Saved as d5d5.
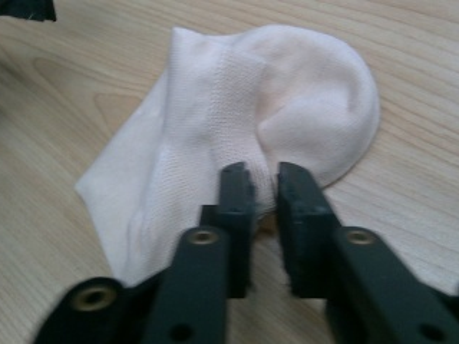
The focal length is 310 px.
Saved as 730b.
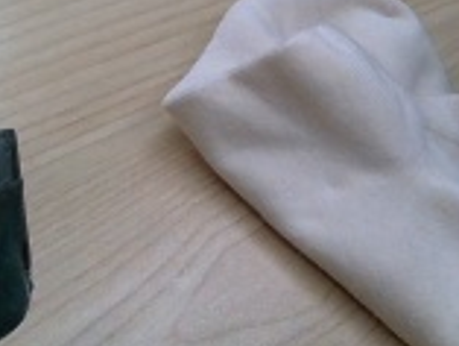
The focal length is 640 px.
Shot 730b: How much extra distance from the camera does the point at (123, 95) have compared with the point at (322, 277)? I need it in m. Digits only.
0.023
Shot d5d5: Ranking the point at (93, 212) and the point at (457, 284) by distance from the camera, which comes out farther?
point at (93, 212)
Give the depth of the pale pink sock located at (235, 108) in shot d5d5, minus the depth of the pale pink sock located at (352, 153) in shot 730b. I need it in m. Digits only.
-0.048
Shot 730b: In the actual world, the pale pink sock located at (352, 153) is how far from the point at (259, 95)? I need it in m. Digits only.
0.026
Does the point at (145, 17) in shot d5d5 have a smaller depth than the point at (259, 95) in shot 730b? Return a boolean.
false
